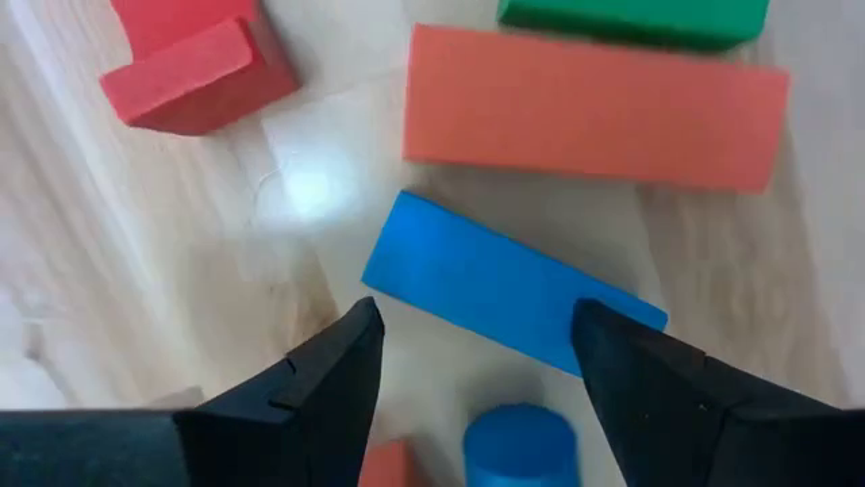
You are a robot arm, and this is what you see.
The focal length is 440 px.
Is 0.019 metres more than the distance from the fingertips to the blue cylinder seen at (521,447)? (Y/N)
N.
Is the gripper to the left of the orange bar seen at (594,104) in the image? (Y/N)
Y.
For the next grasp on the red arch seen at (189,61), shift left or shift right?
Left!
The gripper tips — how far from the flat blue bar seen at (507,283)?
Distance is 0.016 metres.
